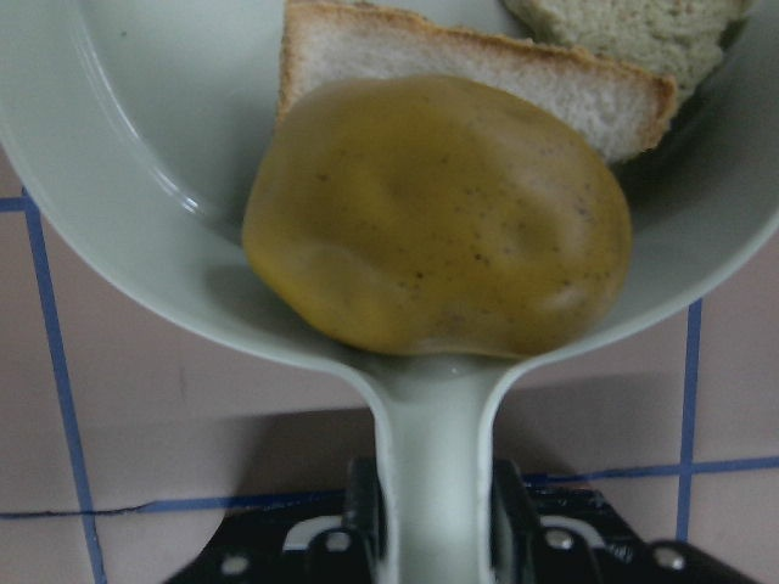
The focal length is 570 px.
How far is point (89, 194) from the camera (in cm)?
14.2
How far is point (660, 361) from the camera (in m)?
0.435
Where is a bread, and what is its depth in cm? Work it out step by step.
Position in the image: (621, 104)
Opposite edges: (282, 55), (675, 107)
Size in pixels = sqrt((675 - 282)^2 + (107 - 55)^2) = 396 px
Actual size: about 11.1 cm
Depth = focal length * actual size / size in pixels = 570 * 11.1 / 396 = 16.0 cm
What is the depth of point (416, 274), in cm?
11.0
